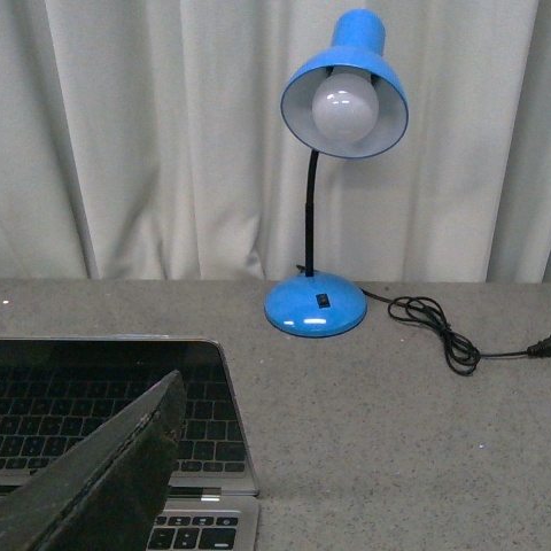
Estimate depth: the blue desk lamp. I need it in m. 0.384 m
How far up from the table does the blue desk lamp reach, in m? 0.343 m
